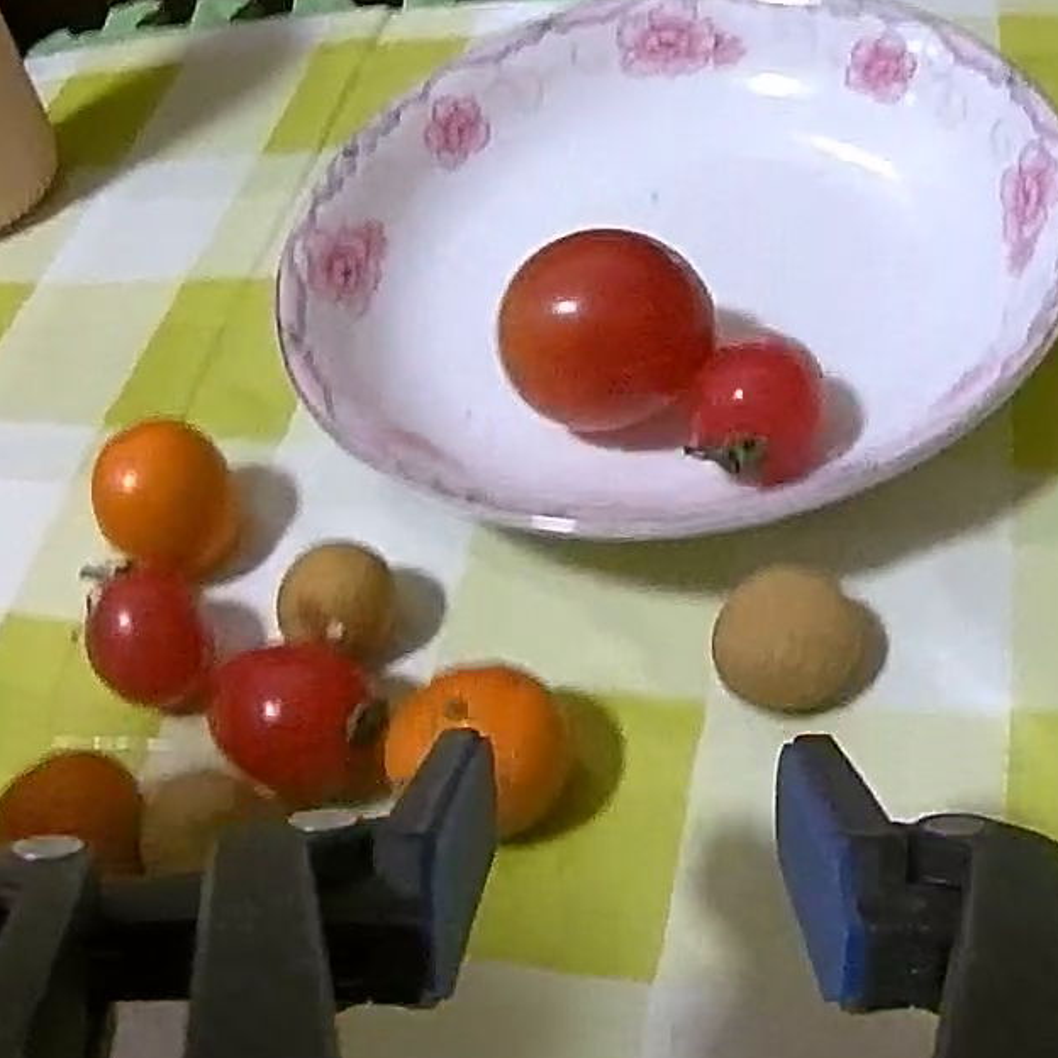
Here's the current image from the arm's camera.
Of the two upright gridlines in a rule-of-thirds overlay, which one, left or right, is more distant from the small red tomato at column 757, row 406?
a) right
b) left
b
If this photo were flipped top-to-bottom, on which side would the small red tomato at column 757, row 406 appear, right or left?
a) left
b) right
b
